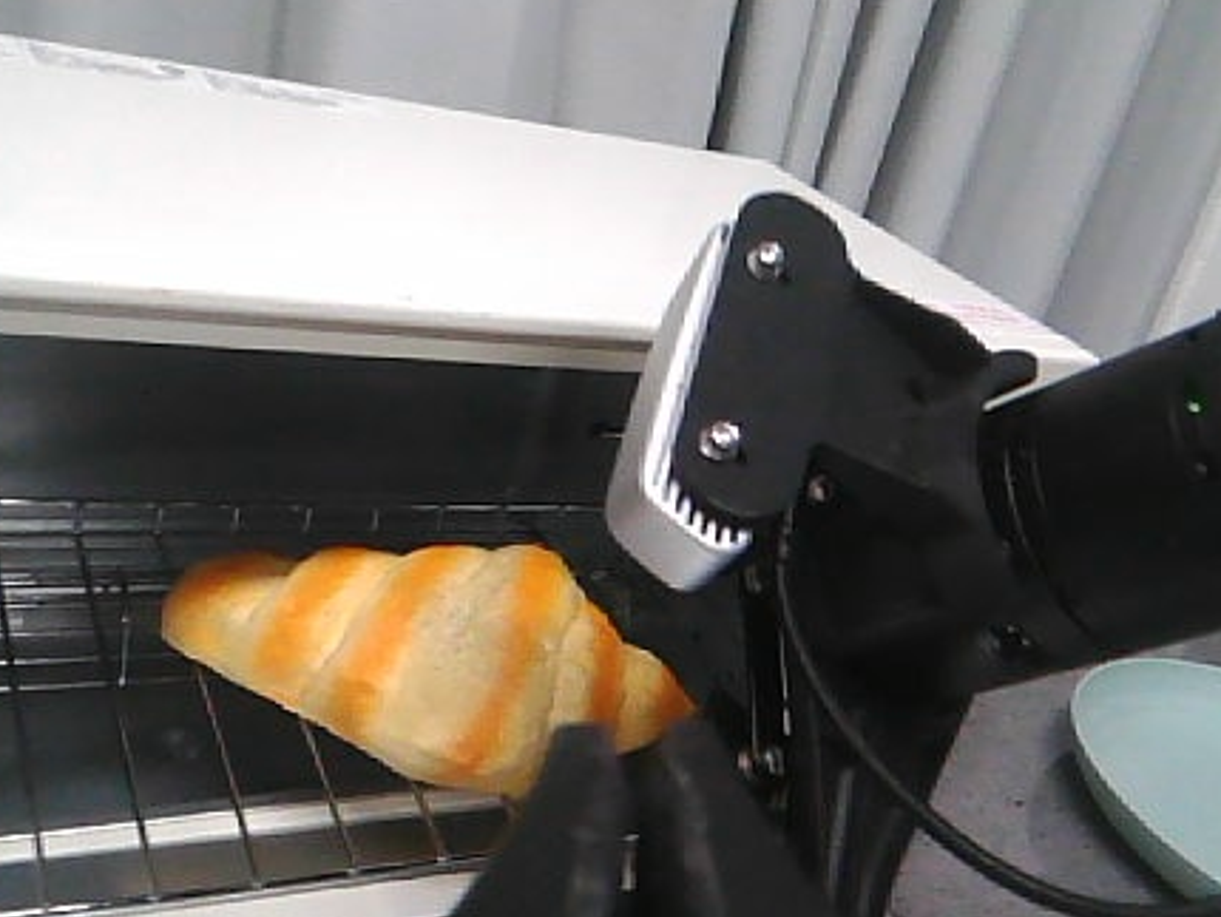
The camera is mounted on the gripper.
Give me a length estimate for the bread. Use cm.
12.4 cm.
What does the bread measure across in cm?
6.2 cm.
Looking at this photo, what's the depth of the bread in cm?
36.1 cm.
